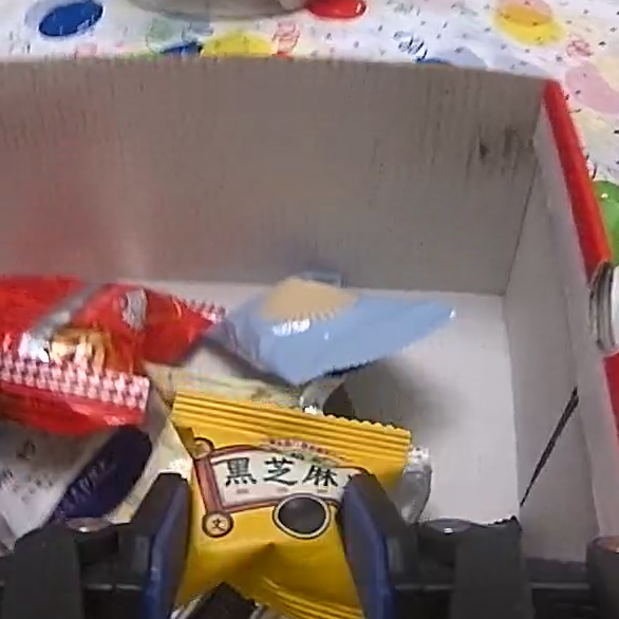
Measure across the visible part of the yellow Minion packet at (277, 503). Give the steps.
Real size ≈ 4.0 cm
Opposite edges: (259, 602), (294, 410)
Size in pixels = sqrt((294 - 259)^2 + (602 - 410)^2) = 195 px
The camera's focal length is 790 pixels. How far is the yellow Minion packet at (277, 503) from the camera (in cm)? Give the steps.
Distance = focal length * real size / size in pixels = 790 * 4.0 / 195 = 16.2 cm
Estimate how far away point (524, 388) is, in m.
0.274
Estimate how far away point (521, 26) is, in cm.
47.7
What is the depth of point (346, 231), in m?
0.308
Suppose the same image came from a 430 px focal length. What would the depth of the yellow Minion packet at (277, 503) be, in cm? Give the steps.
Distance = focal length * real size / size in pixels = 430 * 4.0 / 195 = 8.8 cm
